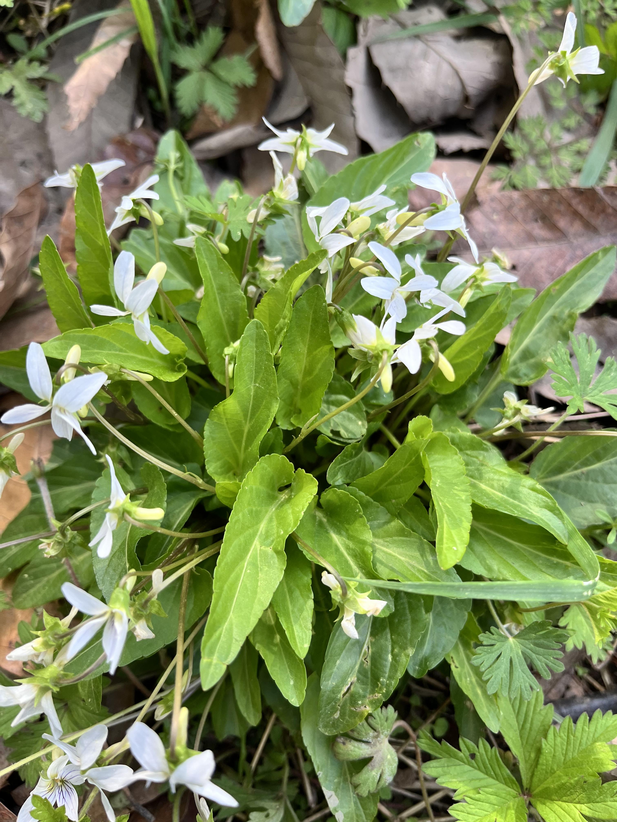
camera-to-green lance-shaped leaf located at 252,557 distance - 18.8 centimetres
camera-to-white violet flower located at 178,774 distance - 14.2 centimetres
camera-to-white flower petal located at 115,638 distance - 15.4 centimetres
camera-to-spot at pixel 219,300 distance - 22.6 centimetres
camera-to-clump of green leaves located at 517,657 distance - 21.1 centimetres
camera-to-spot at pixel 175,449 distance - 24.8 centimetres
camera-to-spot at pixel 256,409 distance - 20.7 centimetres
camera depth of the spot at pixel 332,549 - 20.8 centimetres
